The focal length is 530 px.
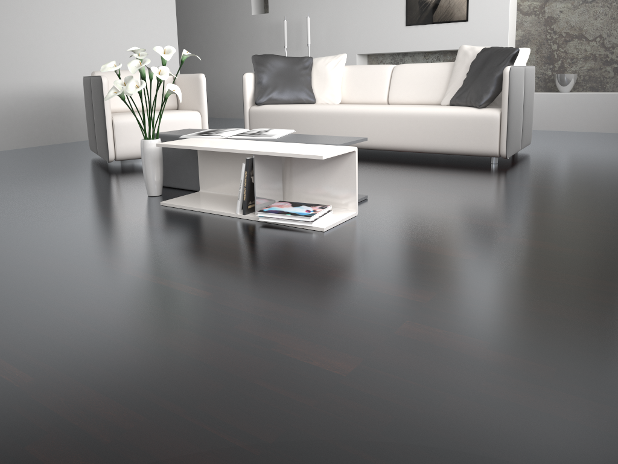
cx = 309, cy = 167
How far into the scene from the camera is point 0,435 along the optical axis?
38.2 inches

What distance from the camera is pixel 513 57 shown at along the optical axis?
353 centimetres

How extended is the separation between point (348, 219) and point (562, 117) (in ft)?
13.2

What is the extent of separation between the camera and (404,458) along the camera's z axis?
0.89 meters

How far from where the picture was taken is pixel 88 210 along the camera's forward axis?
103 inches

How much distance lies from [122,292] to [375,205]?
1344mm

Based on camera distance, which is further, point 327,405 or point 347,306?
point 347,306

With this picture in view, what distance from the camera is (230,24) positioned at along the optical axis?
783 centimetres

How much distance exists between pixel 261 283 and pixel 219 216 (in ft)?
2.80

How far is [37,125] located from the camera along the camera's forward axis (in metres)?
5.19

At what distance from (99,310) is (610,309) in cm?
139

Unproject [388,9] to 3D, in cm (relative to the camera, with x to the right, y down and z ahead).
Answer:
(96, -189, 637)

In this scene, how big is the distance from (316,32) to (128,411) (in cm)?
640

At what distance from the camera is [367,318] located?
140cm

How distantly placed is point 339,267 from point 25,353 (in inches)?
36.6

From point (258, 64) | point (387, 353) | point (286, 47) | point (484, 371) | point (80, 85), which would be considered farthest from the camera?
point (286, 47)

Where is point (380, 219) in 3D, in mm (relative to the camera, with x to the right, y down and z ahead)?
(316, 224, 2345)

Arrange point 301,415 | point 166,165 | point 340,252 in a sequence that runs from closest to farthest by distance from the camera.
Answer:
point 301,415, point 340,252, point 166,165

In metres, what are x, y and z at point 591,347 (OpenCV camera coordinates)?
(0.65, 0.41, 1.23)

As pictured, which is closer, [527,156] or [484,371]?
[484,371]

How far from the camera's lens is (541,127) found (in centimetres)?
559

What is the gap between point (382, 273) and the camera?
5.61ft

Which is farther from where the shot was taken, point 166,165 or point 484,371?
point 166,165
